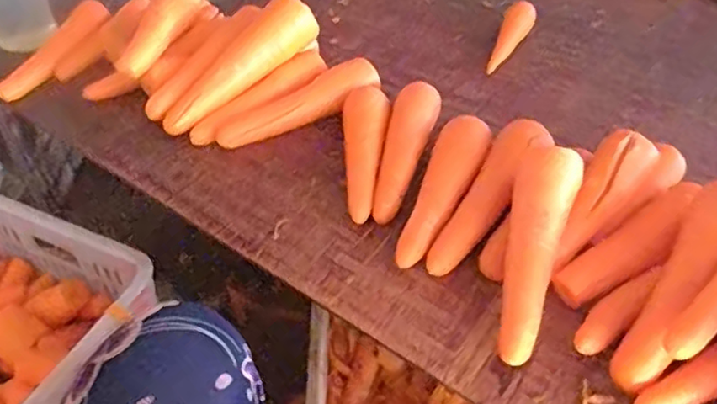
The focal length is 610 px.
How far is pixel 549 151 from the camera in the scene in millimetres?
541

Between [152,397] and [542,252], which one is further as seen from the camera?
[542,252]

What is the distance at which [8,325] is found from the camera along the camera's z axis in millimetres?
695

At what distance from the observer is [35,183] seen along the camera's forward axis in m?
1.047

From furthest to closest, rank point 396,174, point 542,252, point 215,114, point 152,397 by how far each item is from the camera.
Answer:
point 215,114, point 396,174, point 542,252, point 152,397

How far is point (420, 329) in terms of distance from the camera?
51.1cm

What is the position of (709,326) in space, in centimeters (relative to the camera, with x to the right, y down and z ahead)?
(24.7, 8.7, 42.7)

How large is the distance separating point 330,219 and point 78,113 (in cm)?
62.3

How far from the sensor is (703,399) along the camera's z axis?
1.433 ft

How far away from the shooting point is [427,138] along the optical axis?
637 millimetres

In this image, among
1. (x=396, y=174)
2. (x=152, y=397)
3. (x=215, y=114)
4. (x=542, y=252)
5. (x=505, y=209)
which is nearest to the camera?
(x=152, y=397)

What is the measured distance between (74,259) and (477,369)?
0.506 m

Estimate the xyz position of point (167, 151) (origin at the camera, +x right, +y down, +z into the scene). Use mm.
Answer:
(-211, -55, 670)

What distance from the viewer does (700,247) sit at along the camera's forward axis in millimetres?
478

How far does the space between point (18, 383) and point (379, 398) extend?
0.402 metres

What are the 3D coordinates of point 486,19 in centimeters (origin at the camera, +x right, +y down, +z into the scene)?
(18.5, -26.3, 87.6)

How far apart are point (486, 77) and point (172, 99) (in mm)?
388

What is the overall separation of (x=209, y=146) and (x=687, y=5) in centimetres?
75.5

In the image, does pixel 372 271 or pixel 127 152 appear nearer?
pixel 372 271

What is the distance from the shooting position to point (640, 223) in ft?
1.785

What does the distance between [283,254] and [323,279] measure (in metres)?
0.047

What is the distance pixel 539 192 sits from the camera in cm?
51.5

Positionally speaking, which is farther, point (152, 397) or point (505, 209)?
point (505, 209)
